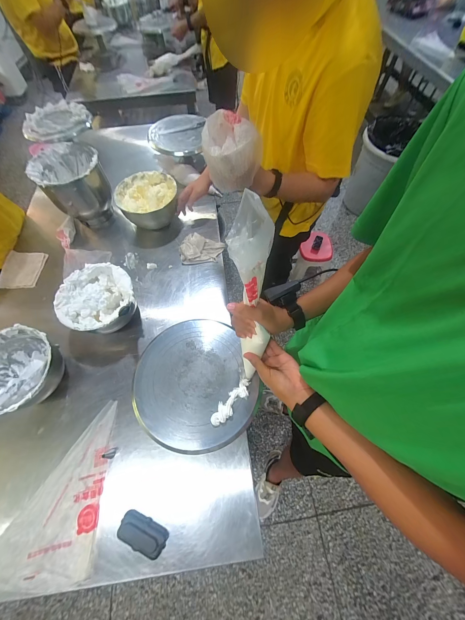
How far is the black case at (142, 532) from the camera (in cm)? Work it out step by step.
Edges: (120, 522), (165, 546)
Physical size ≈ 11.5 cm
Size in pixels = √((165 - 120)² + (546 - 522)²) = 51 px
Focal length ≈ 230 px
Distance = focal length × physical size / size in pixels = 230 × 11.5 / 51 = 51.9 cm
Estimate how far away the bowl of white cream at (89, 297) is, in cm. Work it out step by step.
Edges: (53, 302), (136, 302)
Physical size ≈ 24.7 cm
Size in pixels = 136 - 53 = 83 px
Distance = focal length × physical size / size in pixels = 230 × 24.7 / 83 = 68.4 cm
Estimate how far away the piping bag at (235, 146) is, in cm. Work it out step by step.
Edges: (230, 111), (230, 193)
Physical size ≈ 18.7 cm
Size in pixels = 193 - 111 = 82 px
Distance = focal length × physical size / size in pixels = 230 × 18.7 / 82 = 52.5 cm
